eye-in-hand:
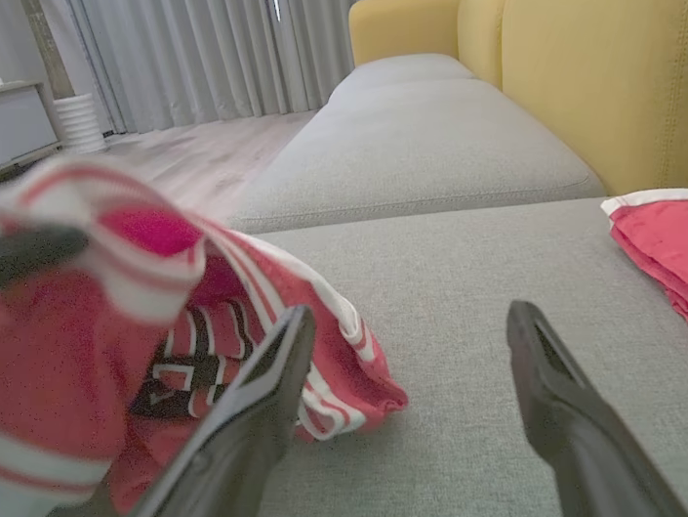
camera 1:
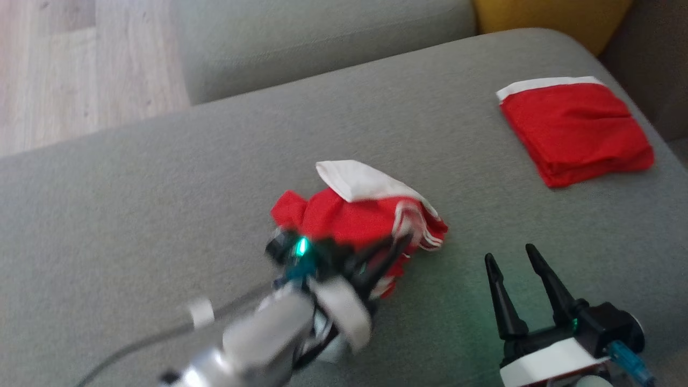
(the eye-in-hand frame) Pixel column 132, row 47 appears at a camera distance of 3.7 m.
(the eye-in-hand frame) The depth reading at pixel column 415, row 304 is 0.3 m.
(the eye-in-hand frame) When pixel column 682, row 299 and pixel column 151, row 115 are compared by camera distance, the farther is pixel column 151, row 115.
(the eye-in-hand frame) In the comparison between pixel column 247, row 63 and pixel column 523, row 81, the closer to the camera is pixel column 523, row 81.
